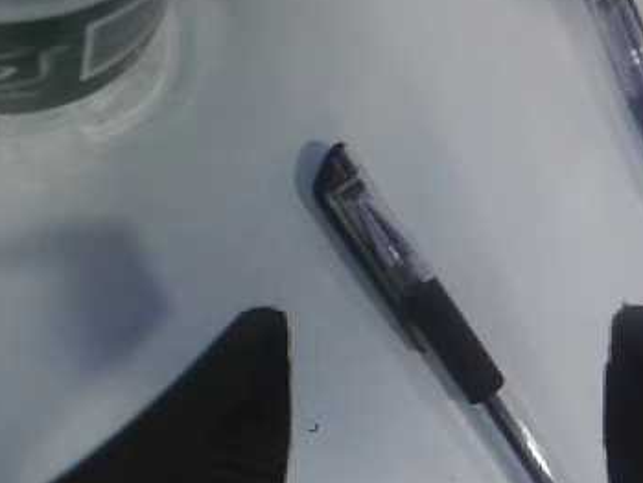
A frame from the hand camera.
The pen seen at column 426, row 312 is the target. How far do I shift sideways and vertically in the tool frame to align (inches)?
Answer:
0.2 inches left; 1.7 inches down.
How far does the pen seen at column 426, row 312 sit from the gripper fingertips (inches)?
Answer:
3.6 inches.
